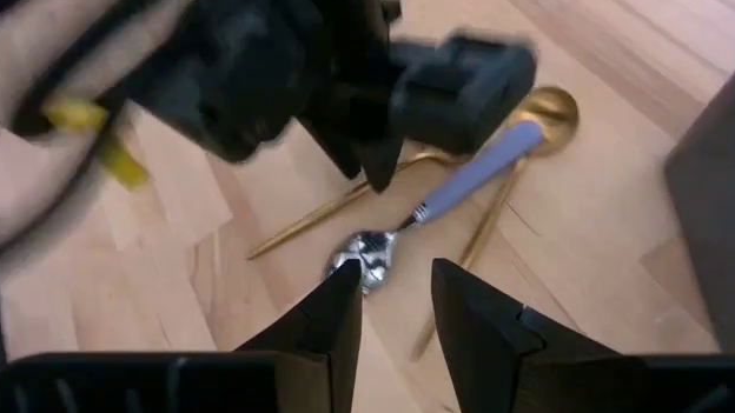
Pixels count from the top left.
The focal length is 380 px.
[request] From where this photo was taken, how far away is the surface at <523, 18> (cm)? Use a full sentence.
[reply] Along the camera's viewing axis, the surface at <523, 18> is 27.3 centimeters out.
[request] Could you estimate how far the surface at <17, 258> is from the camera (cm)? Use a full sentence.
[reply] Relative to the camera, the surface at <17, 258> sits at a depth of 30.6 centimeters.
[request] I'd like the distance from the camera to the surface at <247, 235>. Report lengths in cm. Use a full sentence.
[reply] The camera is separated from the surface at <247, 235> by 26.4 centimeters.
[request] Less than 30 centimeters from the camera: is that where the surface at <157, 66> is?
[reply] Yes
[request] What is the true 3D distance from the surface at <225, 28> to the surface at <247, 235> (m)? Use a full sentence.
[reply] The vector from the surface at <225, 28> to the surface at <247, 235> has a length of 0.163 meters.
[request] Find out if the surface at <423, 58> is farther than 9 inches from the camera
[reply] No
